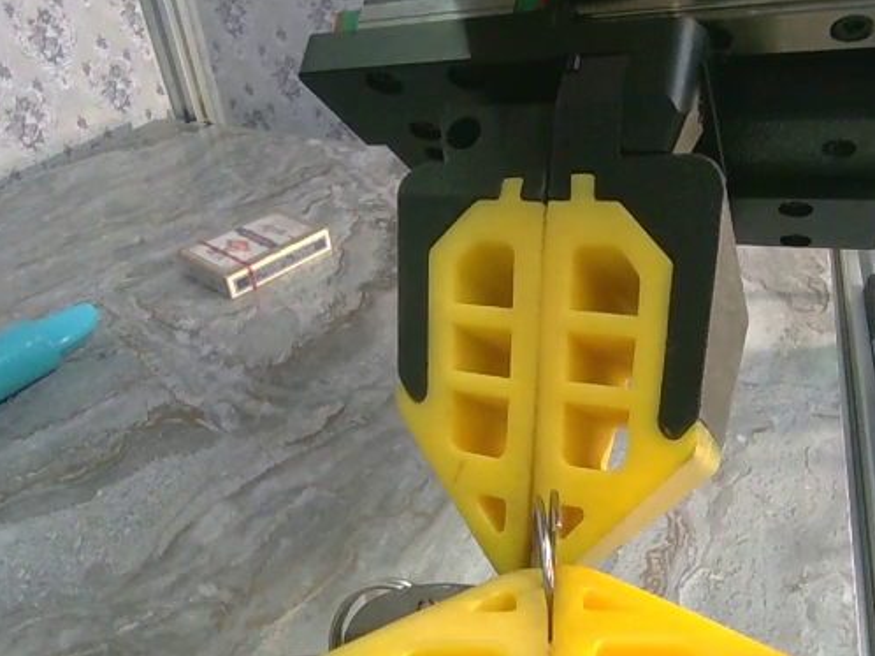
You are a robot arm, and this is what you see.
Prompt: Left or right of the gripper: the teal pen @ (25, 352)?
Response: Left.

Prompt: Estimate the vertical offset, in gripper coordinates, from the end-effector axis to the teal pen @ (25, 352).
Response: Move the gripper 0.095 metres down.

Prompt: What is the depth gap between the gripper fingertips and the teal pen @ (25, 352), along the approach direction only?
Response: Looks like 0.272 metres.

